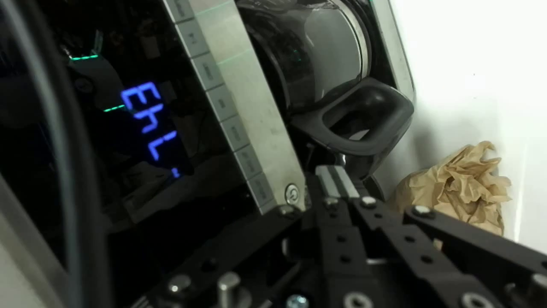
Prompt: Guess how far the surface at (413, 66) is from the lens.
(a) 33.7 cm
(b) 20.8 cm
Response: a

Prompt: What distance is the surface at (83, 58) from the camera at?
(a) 11.7 cm
(b) 7.3 cm
(c) 4.5 cm
Response: a

Prompt: Which is nearer to us in this shot, the surface at (391, 204) or the surface at (198, 38)?
(a) the surface at (391, 204)
(b) the surface at (198, 38)
Response: b

Prompt: The surface at (391, 204) and the surface at (209, 77): distance?
(a) 18.1 cm
(b) 29.5 cm
Response: b

Prompt: What's the depth to the surface at (209, 77)?
(a) 31.6 cm
(b) 15.0 cm
(c) 7.1 cm
(d) 3.4 cm
Response: b

Prompt: What's the z-distance of the surface at (376, 49) from the camera?
(a) 30.3 cm
(b) 54.6 cm
(c) 98.3 cm
(d) 16.9 cm
Response: a

Prompt: From where this photo was taken, how far away is the surface at (193, 63)?
(a) 38.4 cm
(b) 8.9 cm
(c) 23.6 cm
(d) 14.5 cm
Response: d

